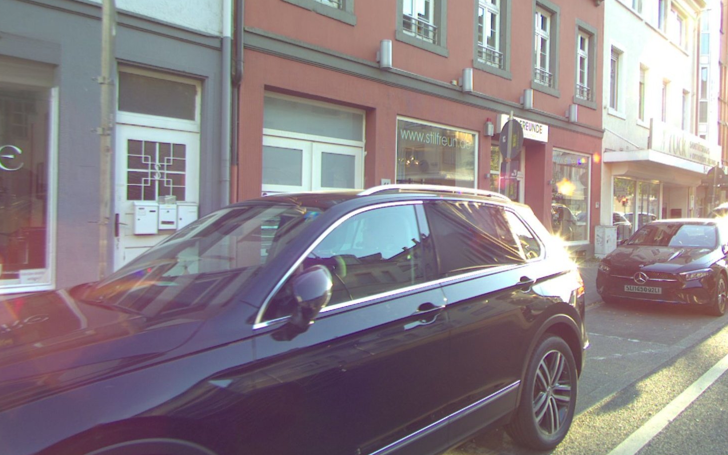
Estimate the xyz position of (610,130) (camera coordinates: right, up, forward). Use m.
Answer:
(7.43, 2.83, 14.78)

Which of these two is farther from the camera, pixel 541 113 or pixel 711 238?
pixel 541 113

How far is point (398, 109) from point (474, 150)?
256cm

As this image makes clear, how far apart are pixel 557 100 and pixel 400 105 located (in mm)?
5861

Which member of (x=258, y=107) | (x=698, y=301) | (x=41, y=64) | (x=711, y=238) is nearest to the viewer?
(x=41, y=64)

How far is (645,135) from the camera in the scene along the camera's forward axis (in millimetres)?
16722

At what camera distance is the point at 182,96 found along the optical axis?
20.6ft

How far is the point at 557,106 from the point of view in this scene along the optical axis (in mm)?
12558

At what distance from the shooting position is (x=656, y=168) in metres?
16.2

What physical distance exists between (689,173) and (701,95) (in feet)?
15.2

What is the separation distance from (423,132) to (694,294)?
589cm

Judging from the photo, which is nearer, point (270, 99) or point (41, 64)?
point (41, 64)

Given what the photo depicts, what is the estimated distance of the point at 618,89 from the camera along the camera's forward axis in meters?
15.7

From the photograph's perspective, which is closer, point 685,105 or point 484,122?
point 484,122

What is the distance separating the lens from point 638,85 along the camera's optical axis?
1622 cm

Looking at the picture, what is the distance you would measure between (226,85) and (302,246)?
359 cm

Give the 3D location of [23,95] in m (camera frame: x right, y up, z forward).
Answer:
(-3.50, 1.31, 5.13)

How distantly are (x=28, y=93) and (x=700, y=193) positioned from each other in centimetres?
2405

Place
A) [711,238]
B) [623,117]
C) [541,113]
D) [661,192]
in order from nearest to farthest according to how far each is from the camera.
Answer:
[711,238] → [541,113] → [623,117] → [661,192]

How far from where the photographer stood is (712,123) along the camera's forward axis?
69.0 feet

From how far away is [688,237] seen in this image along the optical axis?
33.1 feet

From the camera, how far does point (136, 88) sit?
5.97 metres

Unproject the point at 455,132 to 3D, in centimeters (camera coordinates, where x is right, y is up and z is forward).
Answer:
(204, 204, 1095)
